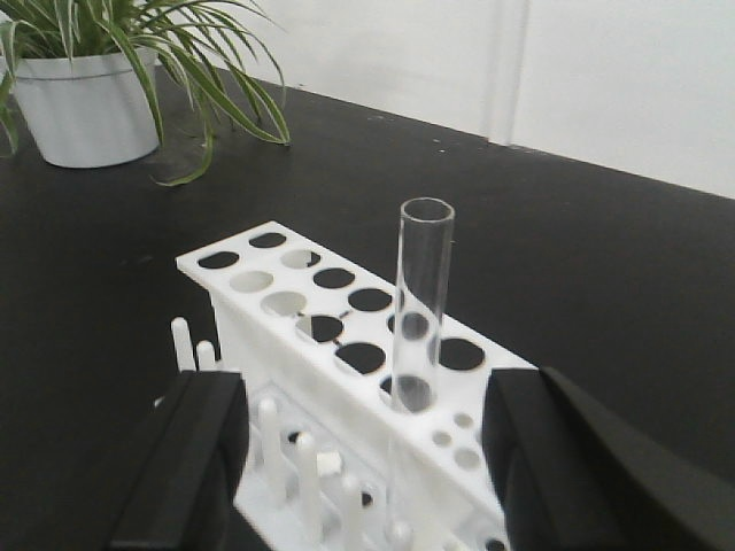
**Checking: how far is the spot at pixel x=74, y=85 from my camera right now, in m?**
0.620

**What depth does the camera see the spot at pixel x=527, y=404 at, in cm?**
10.2

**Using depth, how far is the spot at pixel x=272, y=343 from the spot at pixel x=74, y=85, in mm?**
481

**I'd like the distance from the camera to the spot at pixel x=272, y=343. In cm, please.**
29.8

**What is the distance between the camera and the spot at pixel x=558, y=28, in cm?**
69.2

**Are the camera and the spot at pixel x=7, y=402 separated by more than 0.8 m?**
no

